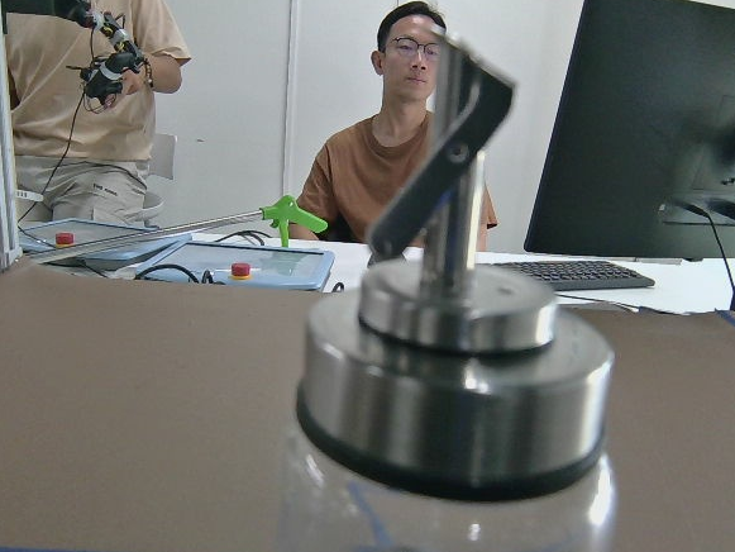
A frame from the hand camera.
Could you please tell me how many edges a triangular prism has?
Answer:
A triangular prism has nine edges.
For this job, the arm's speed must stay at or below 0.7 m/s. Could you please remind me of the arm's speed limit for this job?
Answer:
The arm's speed limit is 0.7 m/s.
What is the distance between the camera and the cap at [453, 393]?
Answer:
In this image, the depth of the cap at [453, 393] is roughly 7.8 cm.
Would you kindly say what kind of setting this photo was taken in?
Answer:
It was taken indoors, in what looks like a workspace or lab with white walls.
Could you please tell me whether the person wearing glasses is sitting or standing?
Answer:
Sitting down
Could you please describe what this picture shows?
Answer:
A clear container with a shiny metal top stands close to the camera, with a man in glasses, another person, a monitor and a keyboard behind it.
